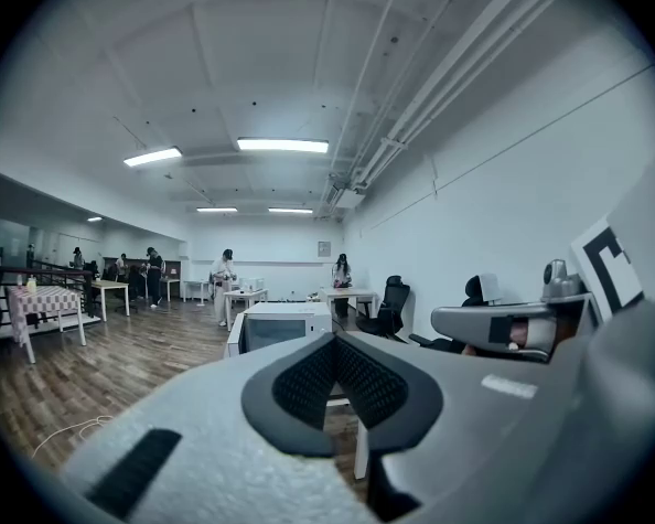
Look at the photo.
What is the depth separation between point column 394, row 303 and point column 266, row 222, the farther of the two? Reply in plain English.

The extra depth of point column 266, row 222 over point column 394, row 303 is 3.04 meters.

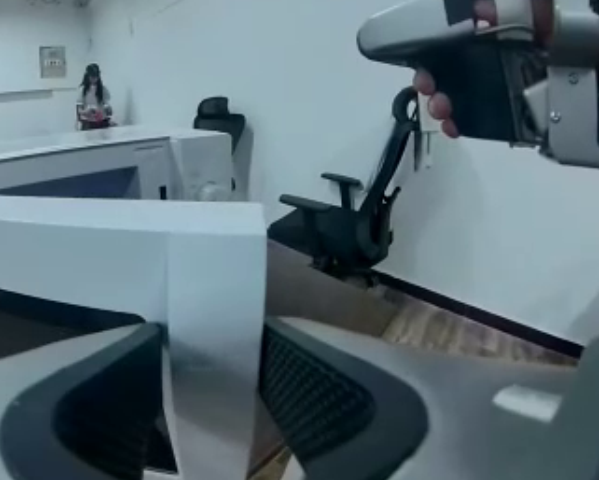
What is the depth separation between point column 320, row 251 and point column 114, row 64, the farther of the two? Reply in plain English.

The extra depth of point column 114, row 64 over point column 320, row 251 is 1.40 meters.

